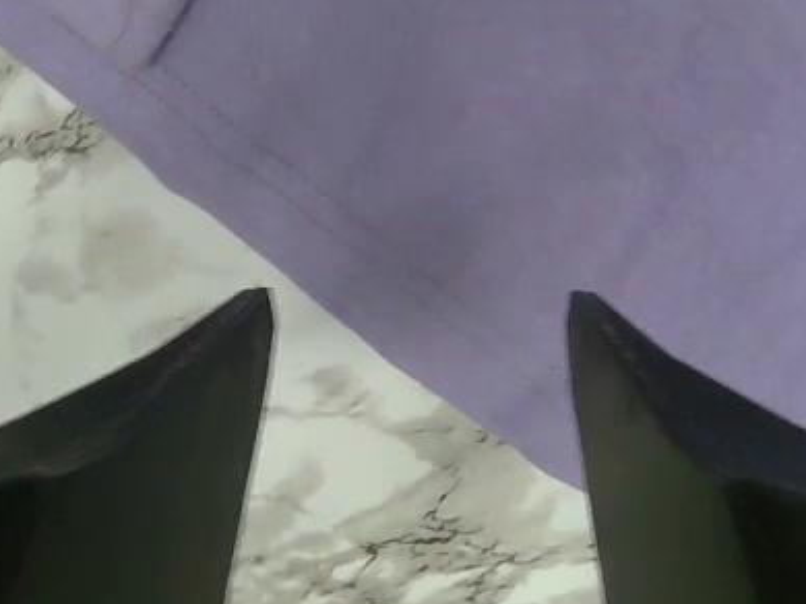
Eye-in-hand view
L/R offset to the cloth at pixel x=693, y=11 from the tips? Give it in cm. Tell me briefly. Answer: Approximately 5.3 cm to the right.
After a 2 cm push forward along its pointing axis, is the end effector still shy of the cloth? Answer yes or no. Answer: Yes.
